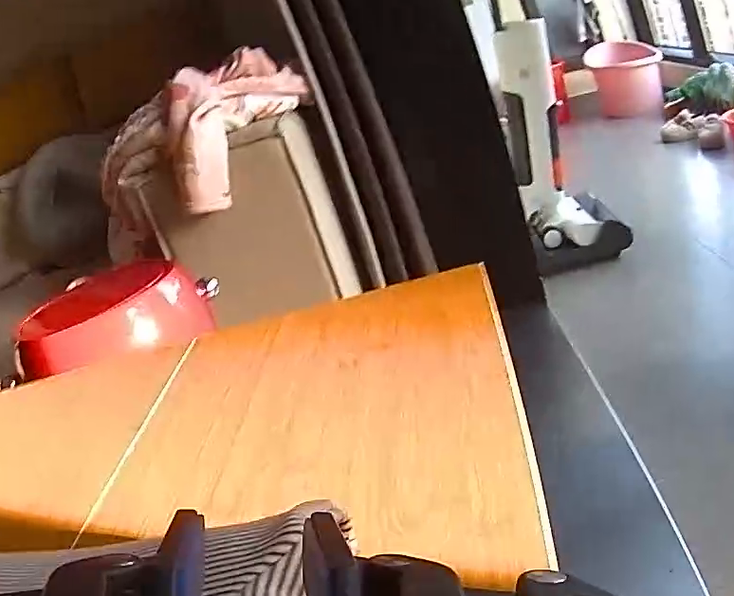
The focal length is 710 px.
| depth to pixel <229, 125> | 100.3 cm. |
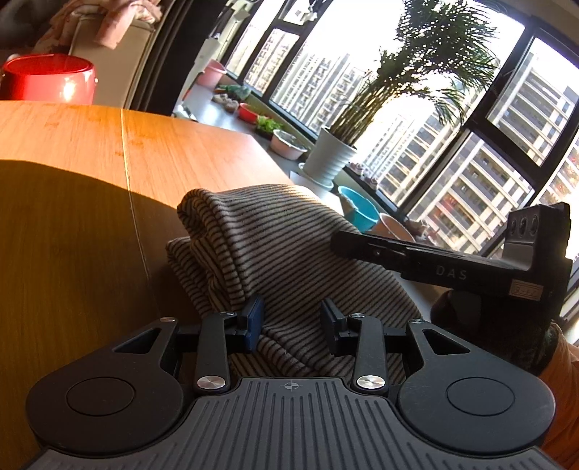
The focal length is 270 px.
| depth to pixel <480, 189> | 152.6 cm. |
